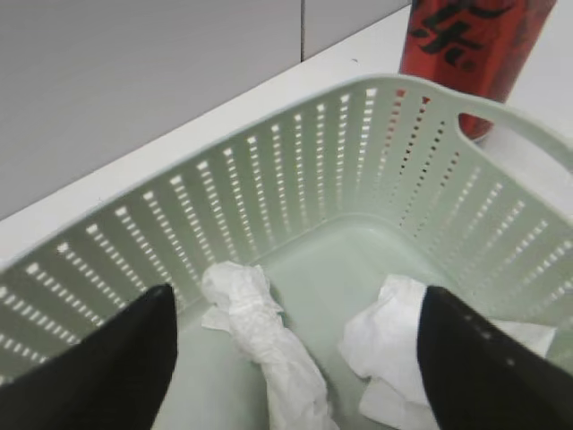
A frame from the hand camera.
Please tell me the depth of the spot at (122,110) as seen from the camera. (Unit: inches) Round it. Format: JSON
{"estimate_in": 11}
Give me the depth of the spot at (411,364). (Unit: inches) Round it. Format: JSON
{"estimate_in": 8}
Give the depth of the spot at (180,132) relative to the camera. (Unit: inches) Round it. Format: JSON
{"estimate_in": 12}
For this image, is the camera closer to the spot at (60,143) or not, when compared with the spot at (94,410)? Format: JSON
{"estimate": false}
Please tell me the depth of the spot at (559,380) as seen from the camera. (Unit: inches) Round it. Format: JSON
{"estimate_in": 3}
